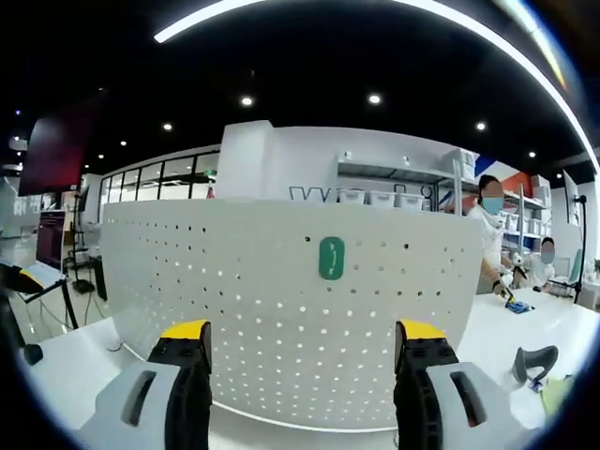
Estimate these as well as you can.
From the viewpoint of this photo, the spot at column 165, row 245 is 239 millimeters away.
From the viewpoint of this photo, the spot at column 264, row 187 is 2611 millimeters away.
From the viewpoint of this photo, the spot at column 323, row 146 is 2604 millimeters away.
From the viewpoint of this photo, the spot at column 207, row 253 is 224 millimeters away.
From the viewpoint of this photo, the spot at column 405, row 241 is 186 millimeters away.
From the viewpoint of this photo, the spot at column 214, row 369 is 235 millimeters away.
